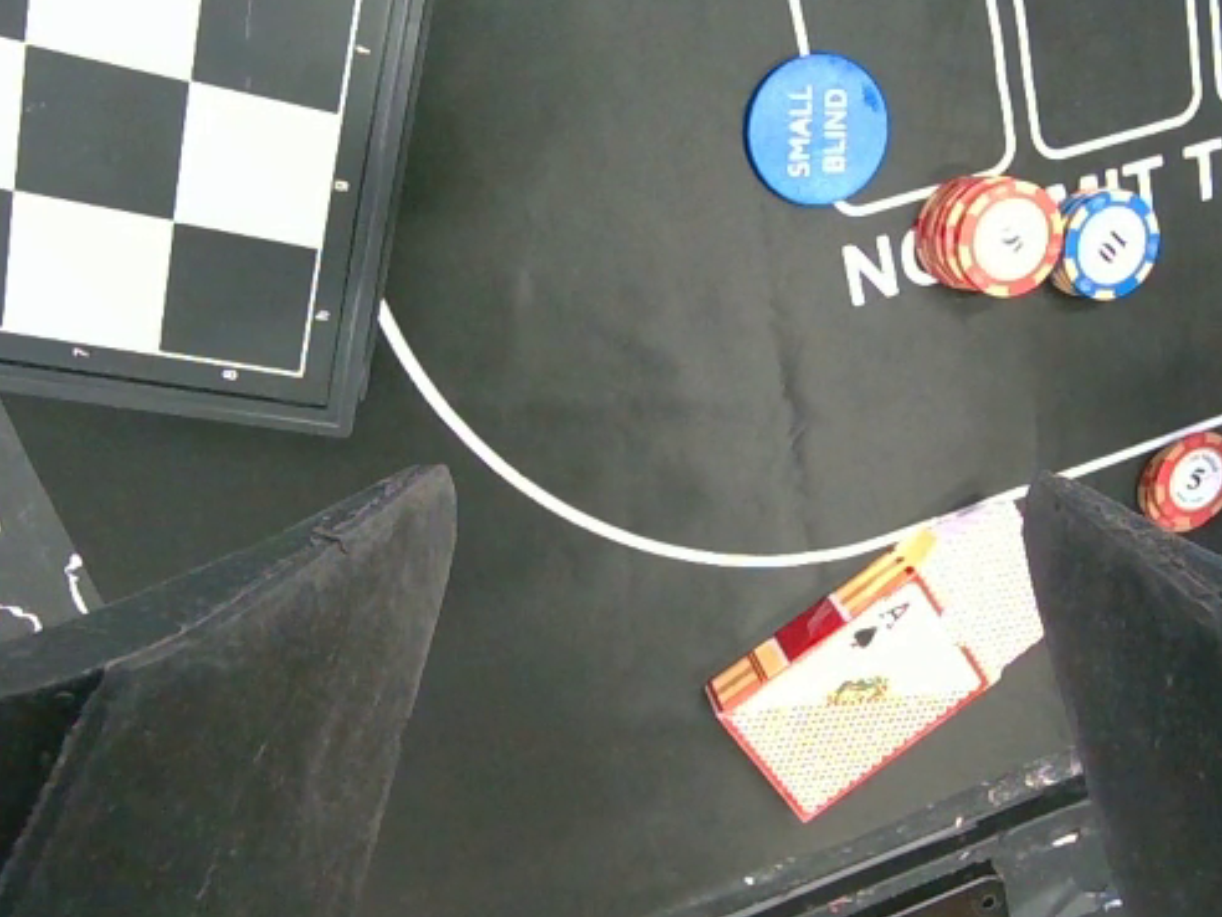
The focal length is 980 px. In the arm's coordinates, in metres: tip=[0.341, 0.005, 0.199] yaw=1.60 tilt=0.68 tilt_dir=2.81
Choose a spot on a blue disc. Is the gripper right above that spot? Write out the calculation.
Blue disc: at (820, 113)
Spot straight below the gripper: (588, 300)
Offset right in the image ≈ 0.077 m
Offset up in the image ≈ 0.061 m
Image right, in the arm's axes = (cos(yaw), sin(yaw)) = (cos(1.60), sin(1.60)) = (-0.029, 1.000)
Image up, in the arm's axes = (-sin(yaw), cos(yaw)) = (-1.000, -0.029)
Move = offset right × image right + offset up × image up = 0.077 × (-0.029, 1.000) + 0.061 × (-1.000, -0.029) = (-0.063, 0.075) m
Target = tip + move = (0.341, 0.005) + (-0.063, 0.075) = (0.278, 0.080) m
Distance to move = √((-0.063)² + 0.075²) = 0.098 m
Lined up (within 0.02 m)? 0.098 ≥ 0.02, so no
